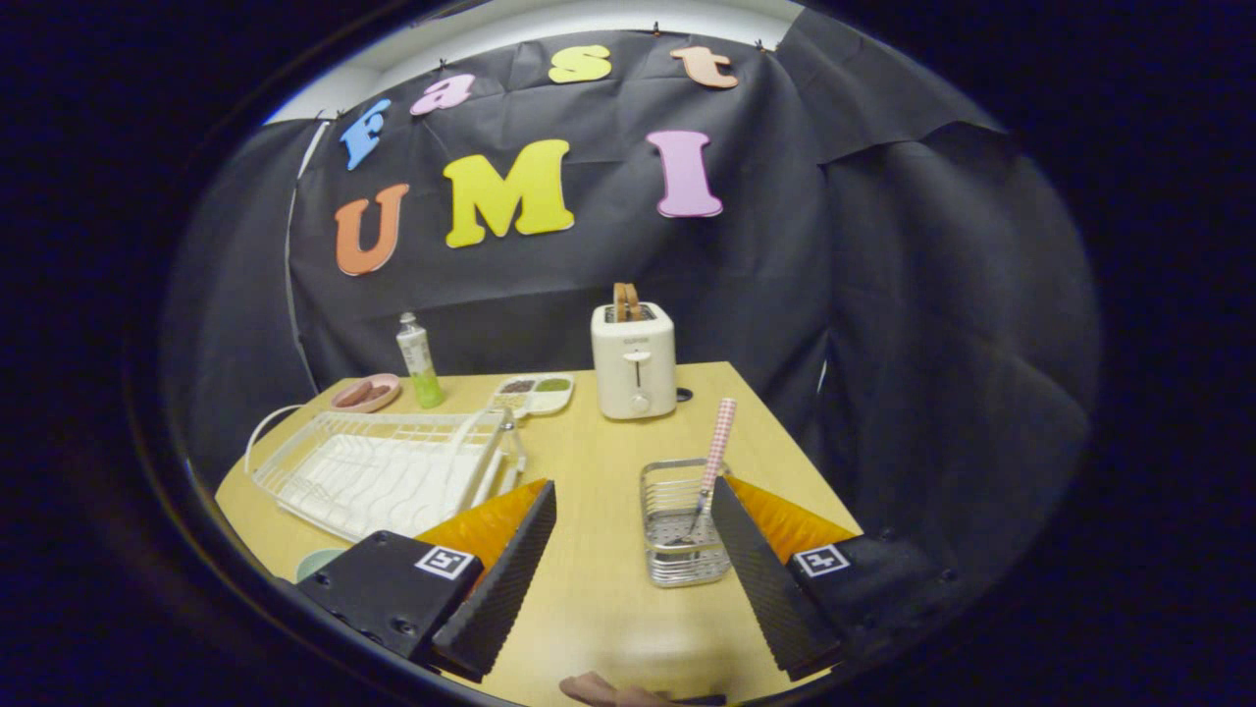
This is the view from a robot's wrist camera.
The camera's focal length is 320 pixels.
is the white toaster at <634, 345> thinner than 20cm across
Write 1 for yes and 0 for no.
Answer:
1
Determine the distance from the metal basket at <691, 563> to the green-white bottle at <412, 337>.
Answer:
It's about 62.1cm.
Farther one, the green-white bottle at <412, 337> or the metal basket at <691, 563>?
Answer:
I think the green-white bottle.
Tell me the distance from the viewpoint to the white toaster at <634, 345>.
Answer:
Around 44.8cm.
